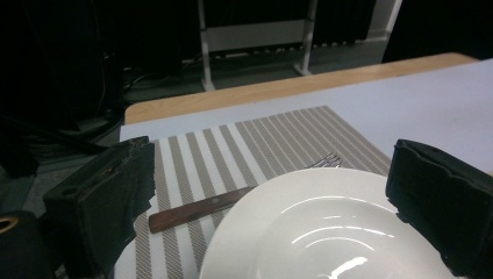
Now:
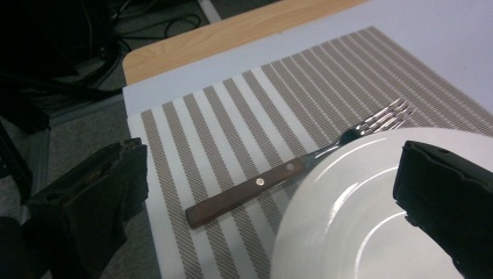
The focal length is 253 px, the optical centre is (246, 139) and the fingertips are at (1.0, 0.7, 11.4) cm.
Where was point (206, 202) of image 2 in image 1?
[167, 212]
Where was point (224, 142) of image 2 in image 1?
[194, 172]
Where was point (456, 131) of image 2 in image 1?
[370, 173]
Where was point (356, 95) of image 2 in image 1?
[305, 150]
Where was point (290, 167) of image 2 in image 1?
[241, 192]
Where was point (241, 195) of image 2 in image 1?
[198, 209]
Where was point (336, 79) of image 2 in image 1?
[292, 137]
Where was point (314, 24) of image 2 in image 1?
[282, 100]
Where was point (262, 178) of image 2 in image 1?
[217, 198]
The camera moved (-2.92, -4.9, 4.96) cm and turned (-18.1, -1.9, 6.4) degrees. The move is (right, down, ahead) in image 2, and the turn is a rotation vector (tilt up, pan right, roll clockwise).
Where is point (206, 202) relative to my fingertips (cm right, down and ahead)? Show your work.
In image 1: (167, 212)
Lens distortion: small
Corrected for the turn = (167, 212) rotated by (18.1, 1.9, -6.4) degrees = (183, 137)
Parallax in y = 137 - 202 = -65 px
Pixels from centre = 137 - 139 = -2 px
Depth = (focal length * move down - pixels from centre * move ahead) / parallax = (253 * (-4.9) - (-2) * 4.96) / (-65) = (-1239.7 - (-9.92)) / (-65) = -1229.78 / (-65) = 18.9 cm
Right of the camera = (x - centre x) * depth / focal length = (206 - 246) * 18.9 / 253 = -3.0 cm
Down from the camera = (y - centre y) * depth / focal length = (202 - 139) * 18.9 / 253 = 4.7 cm
From the fingertips = (right, down, depth) - fingertips = (-3.0, 4.7, 18.9) - (1.0, 0.7, 11.4) = (-4.0, 4.0, 7.5) cm
Between the fingers? no
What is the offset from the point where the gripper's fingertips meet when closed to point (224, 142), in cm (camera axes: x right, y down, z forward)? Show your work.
In image 1: (194, 172)
Lens distortion: small
Corrected for the turn = (194, 172) rotated by (18.1, 1.9, -6.4) degrees = (202, 97)
Parallax in y = 97 - 142 = -45 px
Pixels from centre = 97 - 139 = -42 px
Depth = (focal length * move down - pixels from centre * move ahead) / parallax = (253 * (-4.9) - (-42) * 4.96) / (-45) = (-1239.7 - (-208.32)) / (-45) = -1031.38 / (-45) = 22.9 cm
Right of the camera = (x - centre x) * depth / focal length = (224 - 246) * 22.9 / 253 = -2.0 cm
Down from the camera = (y - centre y) * depth / focal length = (142 - 139) * 22.9 / 253 = 0.3 cm
From the fingertips = (right, down, depth) - fingertips = (-2.0, 0.3, 22.9) - (1.0, 0.7, 11.4) = (-3.0, -0.4, 11.5) cm
Between the fingers? no
